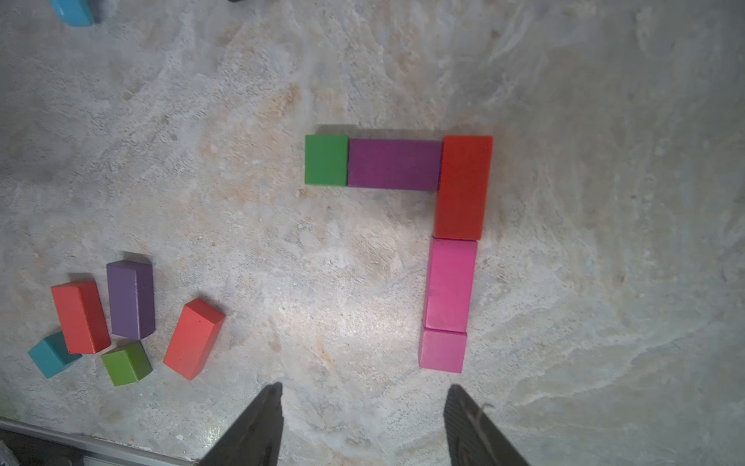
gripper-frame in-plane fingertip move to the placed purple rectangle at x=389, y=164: right: 1.6 centimeters, then up: 5.5 centimeters
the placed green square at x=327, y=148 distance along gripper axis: 12.0 centimeters
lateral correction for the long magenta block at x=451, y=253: right: 5.8 centimeters
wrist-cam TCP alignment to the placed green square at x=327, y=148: left: 2.5 centimeters, then up: 6.3 centimeters
